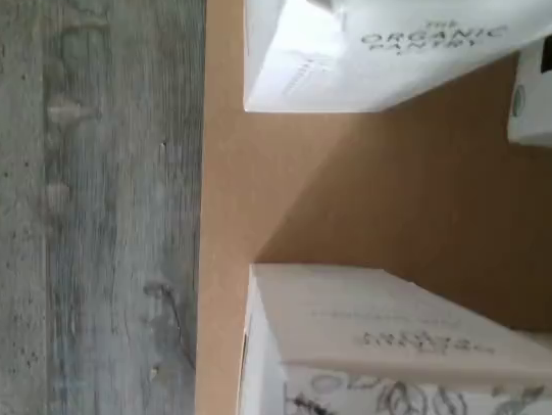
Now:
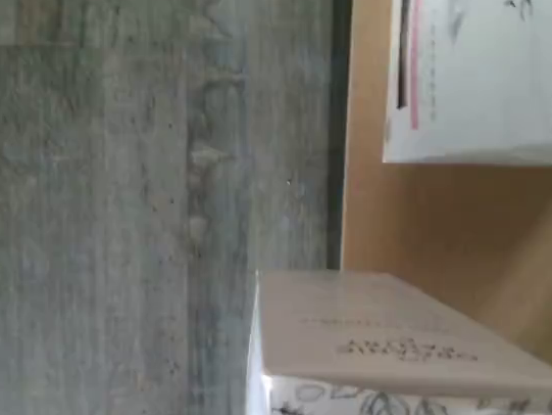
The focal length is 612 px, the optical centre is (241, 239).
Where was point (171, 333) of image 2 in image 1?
[28, 318]
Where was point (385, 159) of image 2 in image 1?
[247, 107]
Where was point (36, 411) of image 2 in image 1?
out of view
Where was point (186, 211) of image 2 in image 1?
[43, 176]
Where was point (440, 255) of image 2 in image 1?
[313, 219]
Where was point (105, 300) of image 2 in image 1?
out of view
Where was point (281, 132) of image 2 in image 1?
[153, 86]
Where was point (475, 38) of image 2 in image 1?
out of view
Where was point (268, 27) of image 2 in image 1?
out of view
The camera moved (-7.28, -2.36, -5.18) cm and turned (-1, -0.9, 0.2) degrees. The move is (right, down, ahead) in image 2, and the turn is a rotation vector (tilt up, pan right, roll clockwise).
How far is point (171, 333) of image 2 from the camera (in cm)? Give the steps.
In image 1: (28, 318)
Lens distortion: small
Without the rotation = (28, 318) rotated by (1, 0.9, -0.2) degrees = (39, 307)
Shift in x = 39 - 171 = -132 px
Pixels from centre = 39 - 241 = -202 px
Depth = (focal length × move right - pixels from centre × move ahead) / shift = (612 × (-7.28) - (-202) × (-5.18)) / (-132) = (-4455.36 - 1046.36) / (-132) = -5501.72 / (-132) = 41.7 cm
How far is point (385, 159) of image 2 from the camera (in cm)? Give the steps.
In image 1: (247, 107)
Lens distortion: small
Without the rotation = (247, 107) rotated by (1, 0.9, -0.2) degrees = (256, 96)
Shift in x = 256 - 385 = -129 px
Pixels from centre = 256 - 241 = 15 px
Depth = (focal length × move right - pixels from centre × move ahead) / shift = (612 × (-7.28) - 15 × (-5.18)) / (-129) = (-4455.36 - (-77.7)) / (-129) = -4377.66 / (-129) = 33.9 cm
